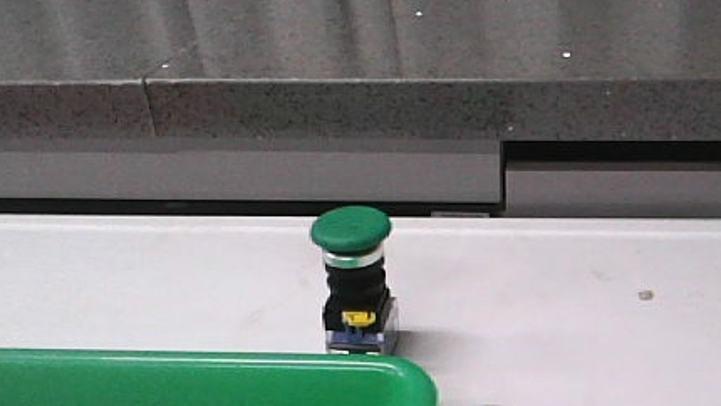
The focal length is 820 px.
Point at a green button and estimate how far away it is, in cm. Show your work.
Pixel: (352, 229)
Opposite edges: (311, 230), (389, 230)
Span in pixels = 389 - 311 = 78 px
Real span ≈ 3.6 cm
Depth = focal length · real span / span in pixels = 820 · 3.6 / 78 = 37.8 cm
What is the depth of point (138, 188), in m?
0.576
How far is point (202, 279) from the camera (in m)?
0.500
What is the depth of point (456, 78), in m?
0.508
